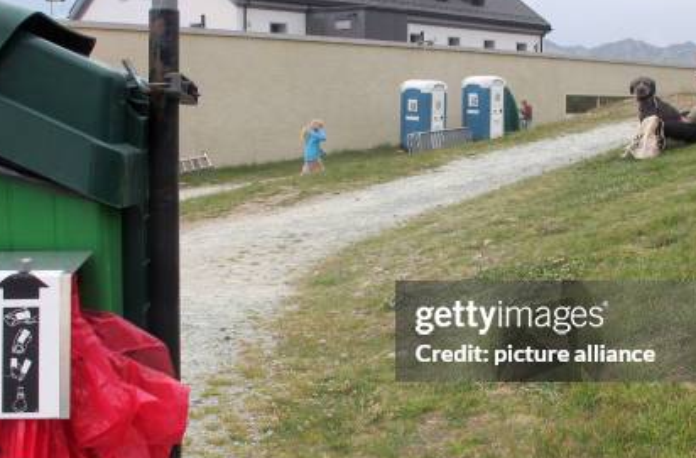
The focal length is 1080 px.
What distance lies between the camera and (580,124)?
2614 cm

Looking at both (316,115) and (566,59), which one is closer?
(316,115)

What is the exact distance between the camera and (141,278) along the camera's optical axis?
2.76 m

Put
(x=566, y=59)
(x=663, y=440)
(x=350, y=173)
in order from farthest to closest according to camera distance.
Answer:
(x=566, y=59) > (x=350, y=173) > (x=663, y=440)

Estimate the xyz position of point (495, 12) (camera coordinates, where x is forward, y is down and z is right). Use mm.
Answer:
(65621, -13117, 8953)

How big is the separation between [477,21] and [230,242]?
2044 inches

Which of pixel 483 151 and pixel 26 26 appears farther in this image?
pixel 483 151

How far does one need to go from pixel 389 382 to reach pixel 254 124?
23.4 meters

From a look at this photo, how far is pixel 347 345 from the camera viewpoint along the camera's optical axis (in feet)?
23.4

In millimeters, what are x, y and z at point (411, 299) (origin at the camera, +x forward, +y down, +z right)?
(7696, 505, 450)

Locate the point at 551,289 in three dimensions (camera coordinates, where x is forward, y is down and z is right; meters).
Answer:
(6.44, 0.36, 1.20)

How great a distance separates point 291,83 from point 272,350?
74.6 ft

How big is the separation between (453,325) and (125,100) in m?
3.99

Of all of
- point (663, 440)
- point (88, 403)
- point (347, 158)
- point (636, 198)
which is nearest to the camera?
point (88, 403)

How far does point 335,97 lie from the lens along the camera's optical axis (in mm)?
30741

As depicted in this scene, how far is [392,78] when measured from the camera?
32.3 metres

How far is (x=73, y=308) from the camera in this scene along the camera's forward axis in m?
2.45

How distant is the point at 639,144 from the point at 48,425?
11.4m

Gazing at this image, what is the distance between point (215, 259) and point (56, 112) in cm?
976

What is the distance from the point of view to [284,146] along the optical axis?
29649mm

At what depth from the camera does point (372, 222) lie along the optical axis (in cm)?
1417

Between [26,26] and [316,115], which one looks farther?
[316,115]

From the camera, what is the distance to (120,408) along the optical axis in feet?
7.82
